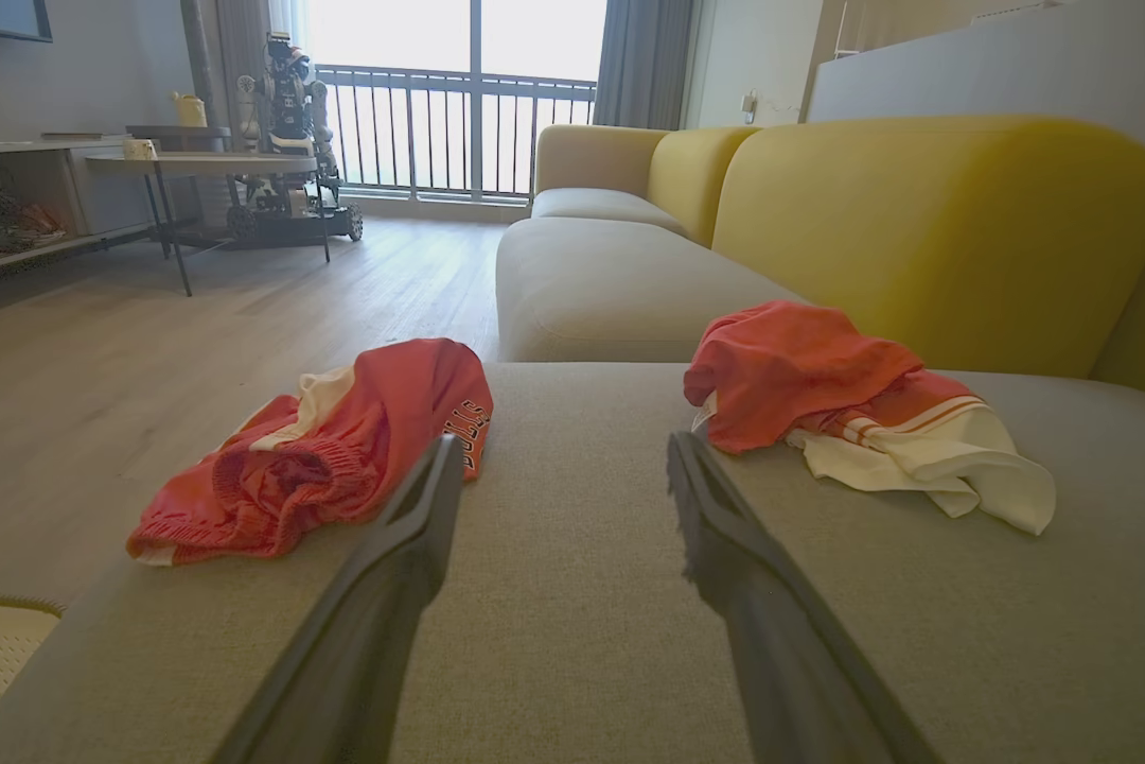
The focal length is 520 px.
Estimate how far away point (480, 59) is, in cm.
365.2
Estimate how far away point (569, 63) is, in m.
3.655
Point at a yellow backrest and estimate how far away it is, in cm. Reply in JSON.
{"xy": [959, 226], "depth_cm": 73.1}
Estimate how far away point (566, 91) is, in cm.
370.4
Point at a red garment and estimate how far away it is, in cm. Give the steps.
Location: (790, 364)
Edge pixels: (689, 401), (877, 338)
Apparent size = sqrt((877 - 689)**2 + (401 - 338)**2) = 198 px
Actual size ~ 15.3 cm
Distance = focal length * actual size / apparent size = 520 * 15.3 / 198 = 40.2 cm
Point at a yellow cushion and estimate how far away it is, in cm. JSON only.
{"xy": [691, 157], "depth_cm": 202.7}
